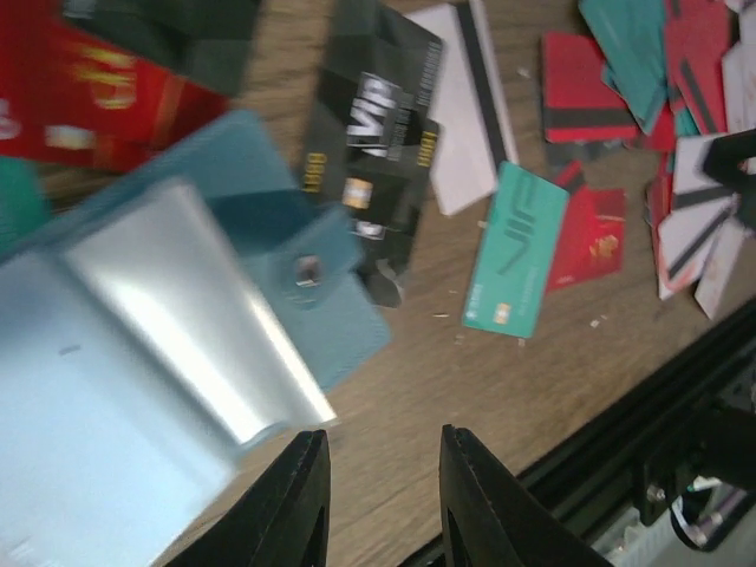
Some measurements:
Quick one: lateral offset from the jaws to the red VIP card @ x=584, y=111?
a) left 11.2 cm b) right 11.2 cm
b
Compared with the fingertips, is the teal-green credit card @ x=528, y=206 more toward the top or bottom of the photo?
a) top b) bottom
a
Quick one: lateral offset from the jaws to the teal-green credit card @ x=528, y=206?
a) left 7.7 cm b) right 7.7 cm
b
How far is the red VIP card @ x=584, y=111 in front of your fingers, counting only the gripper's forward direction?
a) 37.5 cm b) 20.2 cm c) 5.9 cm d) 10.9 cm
b
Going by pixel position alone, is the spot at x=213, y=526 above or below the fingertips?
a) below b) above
a
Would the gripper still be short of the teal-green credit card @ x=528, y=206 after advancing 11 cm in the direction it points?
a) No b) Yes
b
